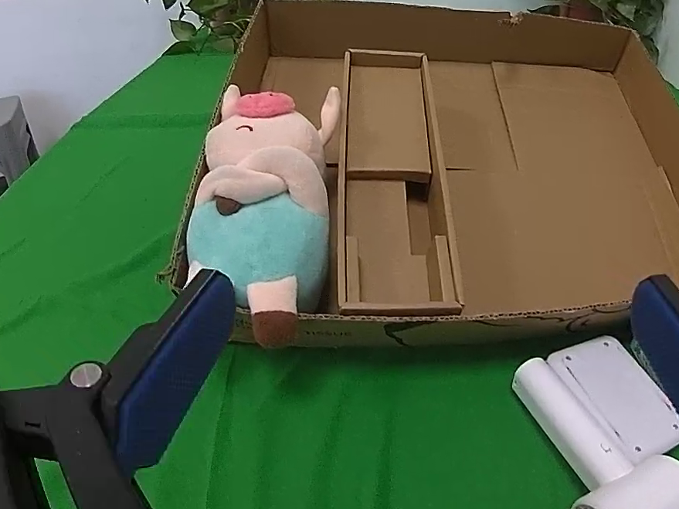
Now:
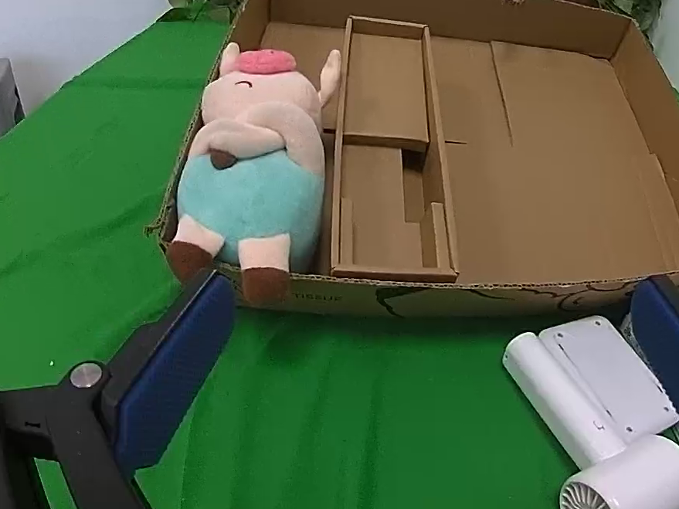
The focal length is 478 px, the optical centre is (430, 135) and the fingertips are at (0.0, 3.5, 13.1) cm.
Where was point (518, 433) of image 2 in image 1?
[529, 456]
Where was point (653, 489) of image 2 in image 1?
out of view
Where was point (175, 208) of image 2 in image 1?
[185, 254]
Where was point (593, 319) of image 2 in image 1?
[601, 339]
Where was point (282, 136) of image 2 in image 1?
[284, 180]
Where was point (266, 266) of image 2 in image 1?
[275, 309]
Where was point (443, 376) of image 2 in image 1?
[453, 403]
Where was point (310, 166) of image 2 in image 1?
[313, 207]
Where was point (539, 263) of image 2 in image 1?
[547, 290]
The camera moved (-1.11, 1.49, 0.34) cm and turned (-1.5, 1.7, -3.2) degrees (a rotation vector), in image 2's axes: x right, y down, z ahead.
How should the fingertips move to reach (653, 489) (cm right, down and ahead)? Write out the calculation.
In image 1: out of view, so can't triangulate
Estimated depth ~ 16.9 cm
Right of the camera ~ 11.1 cm
Down from the camera ~ 17.6 cm
Offset = (right, down, depth) - fingertips = (11.1, 17.6, 16.9) - (0.0, 3.5, 13.1) = (11.1, 14.1, 3.8) cm
If I closed now, would that point be between the fingertips? no
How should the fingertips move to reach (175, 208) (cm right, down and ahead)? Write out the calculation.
In image 1: (185, 254)
Lens distortion: too large to triangulate
Estimated depth ~ 26.6 cm
Right of the camera ~ -16.0 cm
Down from the camera ~ 4.6 cm
Offset = (right, down, depth) - fingertips = (-16.0, 4.6, 26.6) - (0.0, 3.5, 13.1) = (-16.0, 1.1, 13.5) cm
If I closed now, would that point be between the fingertips? no
